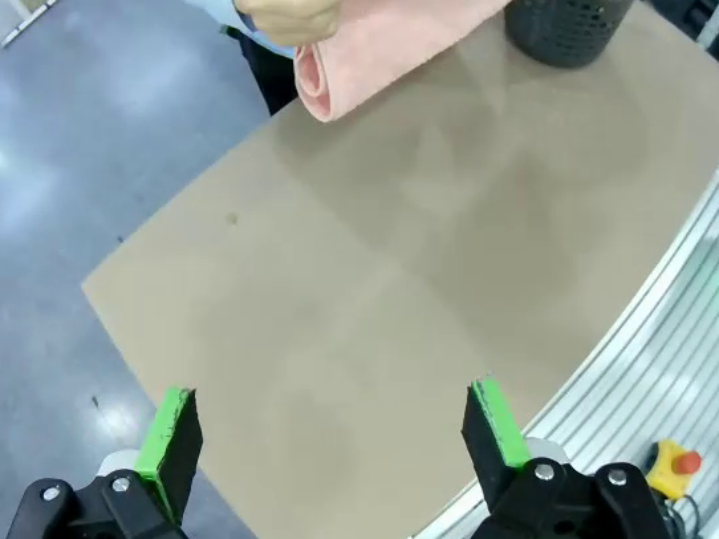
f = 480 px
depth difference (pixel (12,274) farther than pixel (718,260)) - 90.7 cm
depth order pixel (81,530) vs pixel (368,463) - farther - Pixel (368,463)
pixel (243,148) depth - 72.8 cm
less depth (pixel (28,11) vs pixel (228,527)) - Pixel (228,527)
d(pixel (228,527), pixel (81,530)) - 150.4 cm
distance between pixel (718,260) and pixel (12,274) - 235.9 cm
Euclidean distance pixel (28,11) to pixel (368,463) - 316.0 cm
